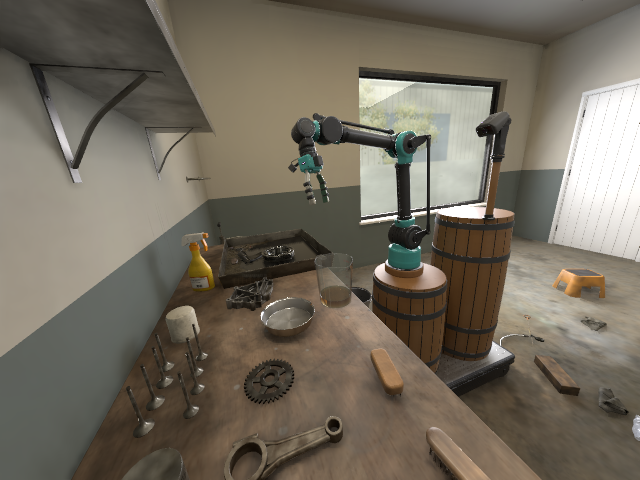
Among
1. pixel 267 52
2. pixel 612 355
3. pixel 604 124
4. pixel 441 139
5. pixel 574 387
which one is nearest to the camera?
pixel 574 387

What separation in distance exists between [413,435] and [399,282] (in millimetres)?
808

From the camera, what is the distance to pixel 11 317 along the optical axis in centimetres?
29.3

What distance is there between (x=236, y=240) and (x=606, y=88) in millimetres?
4594

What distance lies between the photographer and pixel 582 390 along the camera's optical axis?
4.225 ft

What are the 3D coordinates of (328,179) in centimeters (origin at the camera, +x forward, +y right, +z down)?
(264.8, 10.0, -70.9)

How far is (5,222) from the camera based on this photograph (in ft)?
1.00

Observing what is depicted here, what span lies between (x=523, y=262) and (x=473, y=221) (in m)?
2.62

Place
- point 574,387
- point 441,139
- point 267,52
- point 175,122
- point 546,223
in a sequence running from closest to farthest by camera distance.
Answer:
point 175,122
point 574,387
point 267,52
point 546,223
point 441,139

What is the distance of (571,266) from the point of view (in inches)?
107.22

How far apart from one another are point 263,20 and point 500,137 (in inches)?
90.68

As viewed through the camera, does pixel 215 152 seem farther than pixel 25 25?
Yes

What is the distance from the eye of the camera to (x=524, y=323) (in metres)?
1.84

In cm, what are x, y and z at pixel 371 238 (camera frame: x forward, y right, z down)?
(305.6, 69.6, -2.0)

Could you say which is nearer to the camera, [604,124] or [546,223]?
[604,124]

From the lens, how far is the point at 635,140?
2.61m

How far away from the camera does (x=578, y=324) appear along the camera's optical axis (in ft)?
5.87

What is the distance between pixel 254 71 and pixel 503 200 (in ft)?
13.46

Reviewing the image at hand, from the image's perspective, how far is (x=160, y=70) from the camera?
440 mm

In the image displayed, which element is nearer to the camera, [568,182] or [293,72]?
[293,72]

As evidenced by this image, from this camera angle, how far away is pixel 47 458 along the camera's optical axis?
0.31 meters

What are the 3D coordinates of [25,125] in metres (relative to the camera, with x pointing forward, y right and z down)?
(0.360, -0.469, -0.182)

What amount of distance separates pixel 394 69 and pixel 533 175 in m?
2.85
